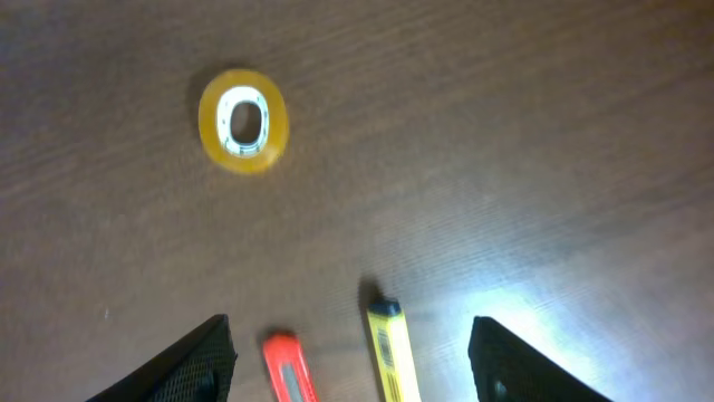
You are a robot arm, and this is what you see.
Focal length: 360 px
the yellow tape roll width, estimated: 5.1 centimetres
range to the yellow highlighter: 22.7 centimetres
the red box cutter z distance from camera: 23.4 centimetres
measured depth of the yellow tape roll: 20.8 centimetres
